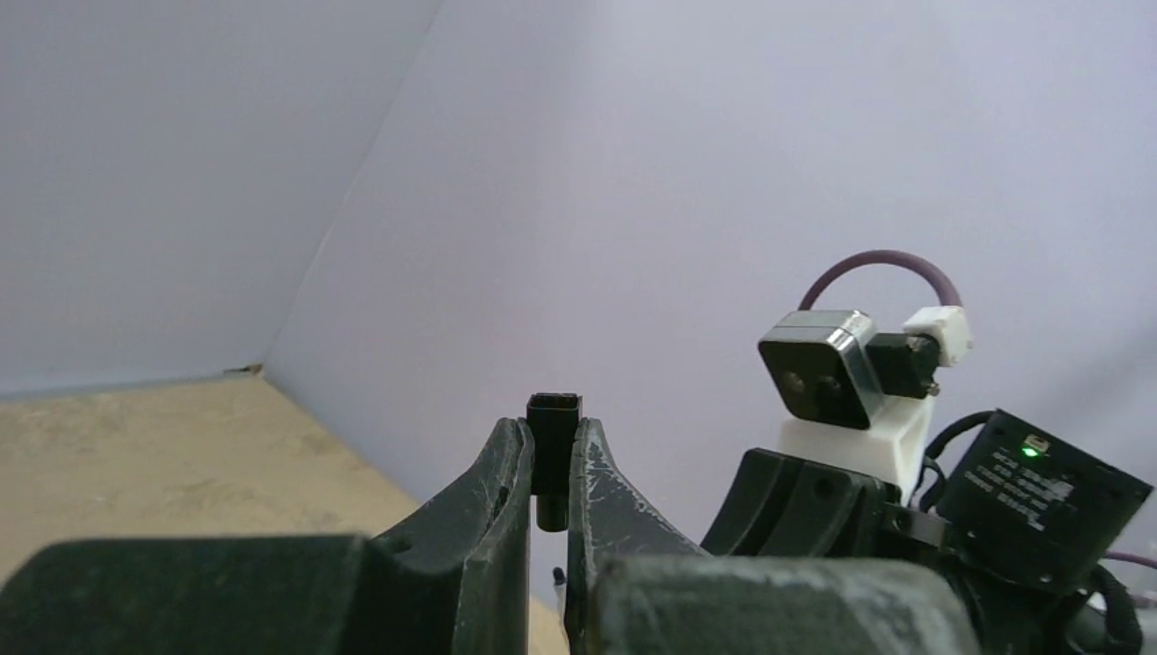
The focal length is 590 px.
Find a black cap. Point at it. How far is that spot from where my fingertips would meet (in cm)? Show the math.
Where the fingertips would meet: pixel (557, 428), depth ≈ 14.8 cm
Black cap: pixel (554, 408), depth ≈ 13.4 cm
Ahead = object depth - fingertip depth = 13.4 - 14.8 = -1.4 cm
Right of the fingertips ≈ 0.0 cm
Down from the fingertips ≈ -0.7 cm
Straight-line distance = sqrt(ahead^2 + right^2 + down^2) = sqrt((-1.4)^2 + 0.0^2 + (-0.7)^2) = 1.6 cm
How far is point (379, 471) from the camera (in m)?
0.757
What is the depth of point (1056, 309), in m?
0.607
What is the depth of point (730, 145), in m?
0.678
